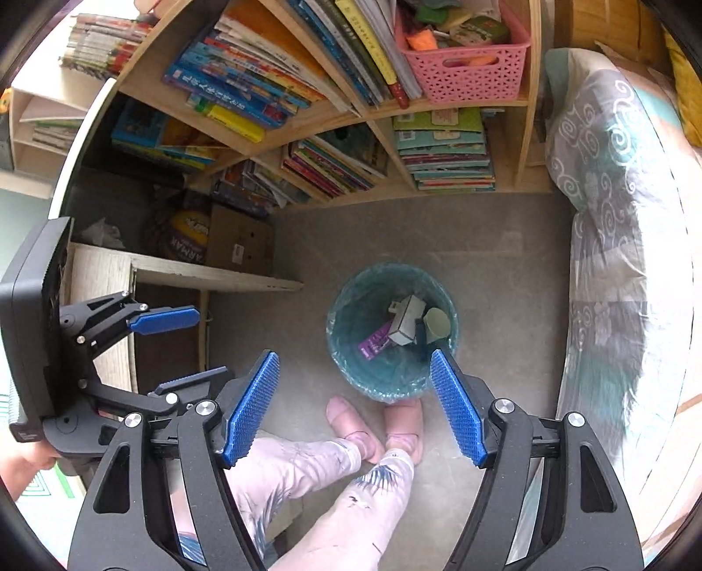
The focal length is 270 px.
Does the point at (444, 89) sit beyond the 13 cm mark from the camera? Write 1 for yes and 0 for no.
1

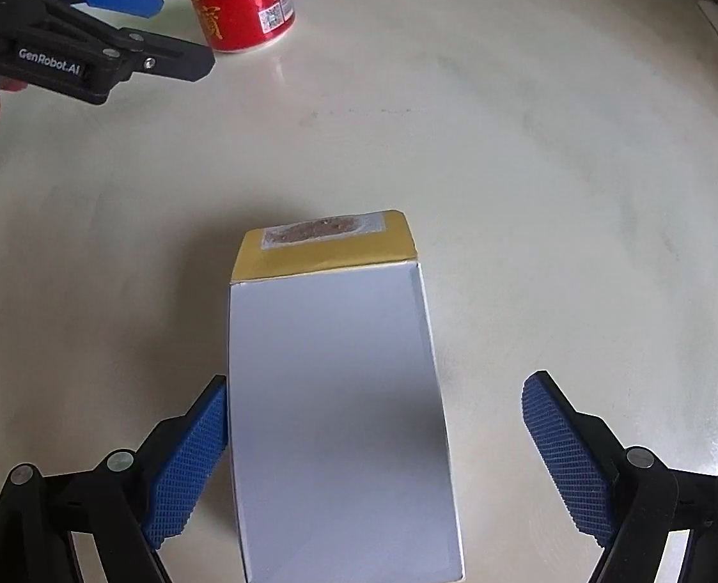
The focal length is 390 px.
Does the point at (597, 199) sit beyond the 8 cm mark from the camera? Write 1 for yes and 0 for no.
1

